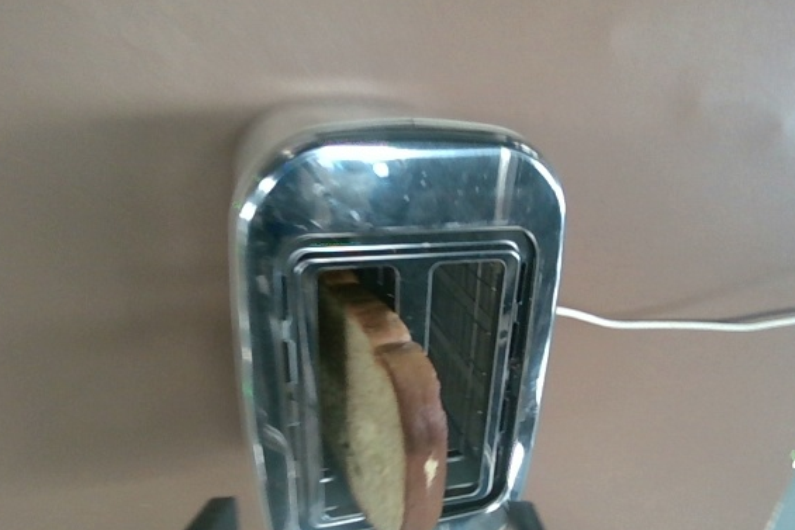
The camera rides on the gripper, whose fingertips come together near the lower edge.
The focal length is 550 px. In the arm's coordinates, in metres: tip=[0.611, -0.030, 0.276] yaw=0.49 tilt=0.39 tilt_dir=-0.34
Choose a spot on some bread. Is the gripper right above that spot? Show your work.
Bread: pixel (383, 412)
Going straight down, the gripper lands at: (326, 363)
Error right in the picture ≈ 0.017 m
Error up in the picture ≈ -0.002 m
Picture right, in the arm's axes = (cos(yaw), sin(yaw)) = (cos(0.49), sin(0.49)) = (0.882, 0.471)
Picture up, in the arm's axes = (-sin(yaw), cos(yaw)) = (-0.471, 0.882)
Move = error right × picture right + error up × picture up = 0.017 × (0.882, 0.471) + (-0.002) × (-0.471, 0.882) = (0.016, 0.006) m
New position = tip + move = (0.611, -0.030) + (0.016, 0.006) = (0.627, -0.024) m
Distance to move = √(0.016² + 0.006²) = 0.017 m
Lined up (within 0.02 m)? 0.017 < 0.02, so yes
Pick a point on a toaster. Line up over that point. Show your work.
Toaster: pixel (442, 211)
Going straight down, the gripper lands at: (326, 363)
Error right in the picture ≈ 0.054 m
Error up in the picture ≈ 0.071 m
Picture right, in the arm's axes = (cos(yaw), sin(yaw)) = (cos(0.49), sin(0.49)) = (0.882, 0.471)
Picture up, in the arm's axes = (-sin(yaw), cos(yaw)) = (-0.471, 0.882)
Move = error right × picture right + error up × picture up = 0.054 × (0.882, 0.471) + 0.071 × (-0.471, 0.882) = (0.014, 0.088) m
New position = tip + move = (0.611, -0.030) + (0.014, 0.088) = (0.625, 0.058) m
Distance to move = √(0.014² + 0.088²) = 0.089 m
Lined up to begin with (within 0.02 m)? 0.089 ≥ 0.02, so no
